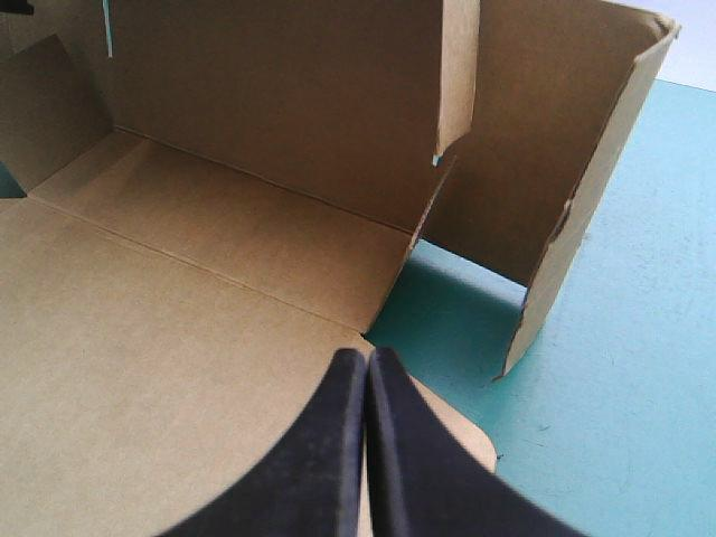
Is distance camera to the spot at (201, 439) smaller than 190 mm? No.
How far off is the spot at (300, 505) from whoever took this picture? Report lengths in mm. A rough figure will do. ~65 mm.
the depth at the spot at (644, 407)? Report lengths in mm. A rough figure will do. ~323 mm.
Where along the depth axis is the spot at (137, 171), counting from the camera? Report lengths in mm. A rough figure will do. ~454 mm.
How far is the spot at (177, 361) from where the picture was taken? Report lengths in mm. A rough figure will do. ~320 mm.
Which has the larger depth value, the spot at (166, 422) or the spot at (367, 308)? The spot at (367, 308).
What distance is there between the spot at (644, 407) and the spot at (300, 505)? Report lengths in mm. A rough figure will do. ~317 mm.
